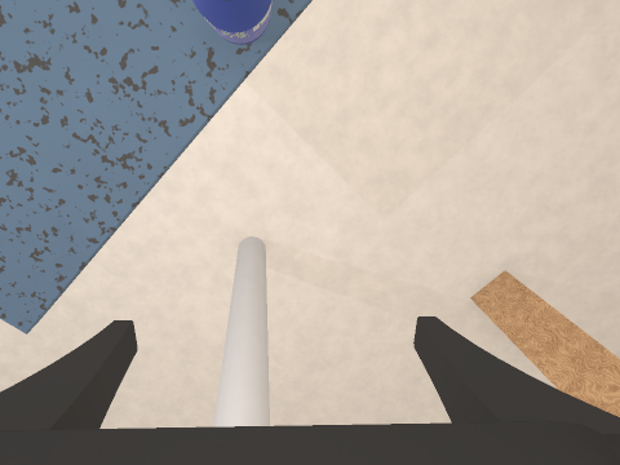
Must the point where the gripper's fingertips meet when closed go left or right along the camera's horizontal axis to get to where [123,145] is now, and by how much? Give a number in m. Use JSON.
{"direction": "left", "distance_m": 0.160}

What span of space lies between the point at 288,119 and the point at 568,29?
80.6cm

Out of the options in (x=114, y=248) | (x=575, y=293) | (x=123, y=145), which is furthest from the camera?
(x=575, y=293)

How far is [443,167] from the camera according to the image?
47.22 inches

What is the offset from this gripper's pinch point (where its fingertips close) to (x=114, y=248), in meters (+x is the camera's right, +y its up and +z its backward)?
(-0.617, -0.017, -1.034)

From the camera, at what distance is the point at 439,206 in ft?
4.091

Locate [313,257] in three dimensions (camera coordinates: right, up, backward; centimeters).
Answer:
(0.9, -8.4, -126.2)

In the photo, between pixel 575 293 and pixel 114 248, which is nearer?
pixel 114 248

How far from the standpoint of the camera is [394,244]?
1280 millimetres

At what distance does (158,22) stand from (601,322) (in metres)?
1.786

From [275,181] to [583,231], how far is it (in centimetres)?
105.4

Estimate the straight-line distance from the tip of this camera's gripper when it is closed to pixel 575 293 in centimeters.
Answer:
163.9

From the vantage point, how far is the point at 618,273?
56.21 inches

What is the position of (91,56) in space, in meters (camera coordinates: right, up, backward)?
(-0.185, 0.149, -0.305)

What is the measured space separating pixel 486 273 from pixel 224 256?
908 millimetres

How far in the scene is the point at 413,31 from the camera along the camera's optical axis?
1.044 meters

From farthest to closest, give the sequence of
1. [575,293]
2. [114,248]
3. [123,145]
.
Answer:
[575,293] → [114,248] → [123,145]

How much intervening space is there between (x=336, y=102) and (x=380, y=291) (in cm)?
65.4

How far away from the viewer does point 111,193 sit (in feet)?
1.146

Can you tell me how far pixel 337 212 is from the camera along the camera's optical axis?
1.213 metres

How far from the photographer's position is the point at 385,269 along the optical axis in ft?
4.302

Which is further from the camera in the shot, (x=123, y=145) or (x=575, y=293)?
(x=575, y=293)

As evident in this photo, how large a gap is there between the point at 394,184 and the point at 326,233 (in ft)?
0.863

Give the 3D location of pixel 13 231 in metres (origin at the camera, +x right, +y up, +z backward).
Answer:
(-0.293, 0.001, -0.351)

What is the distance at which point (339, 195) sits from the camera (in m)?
1.192

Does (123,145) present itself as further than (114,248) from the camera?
No
